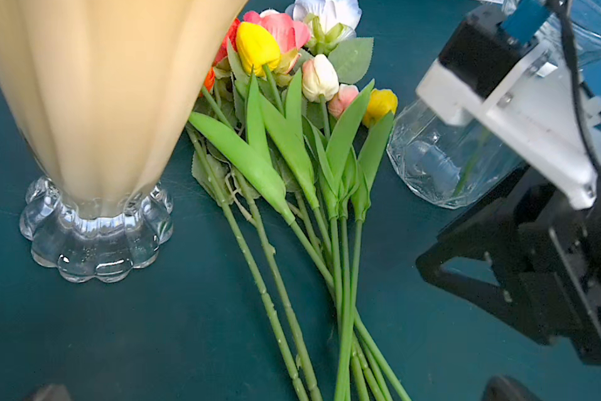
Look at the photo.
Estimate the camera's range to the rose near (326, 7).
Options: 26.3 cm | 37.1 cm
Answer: 37.1 cm
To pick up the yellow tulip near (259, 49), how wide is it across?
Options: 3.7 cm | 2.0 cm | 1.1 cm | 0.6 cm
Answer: 3.7 cm
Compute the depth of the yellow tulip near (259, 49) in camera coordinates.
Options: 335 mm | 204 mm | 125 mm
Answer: 335 mm
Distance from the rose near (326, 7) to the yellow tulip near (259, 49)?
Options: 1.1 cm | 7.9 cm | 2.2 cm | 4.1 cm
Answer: 7.9 cm
